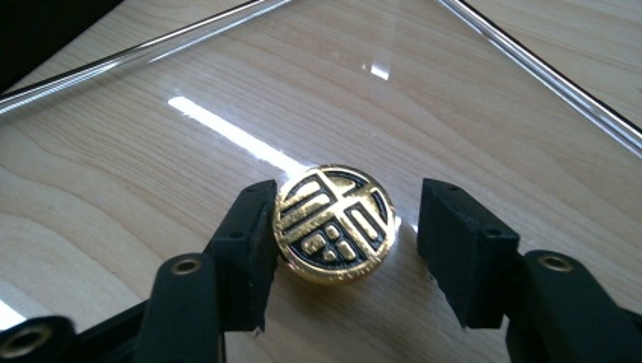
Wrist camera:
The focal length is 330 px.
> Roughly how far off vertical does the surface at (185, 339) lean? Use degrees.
50
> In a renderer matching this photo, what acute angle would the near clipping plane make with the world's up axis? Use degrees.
62
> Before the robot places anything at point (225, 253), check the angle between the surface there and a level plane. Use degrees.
35
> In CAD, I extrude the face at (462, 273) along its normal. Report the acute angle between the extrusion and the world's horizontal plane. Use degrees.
5
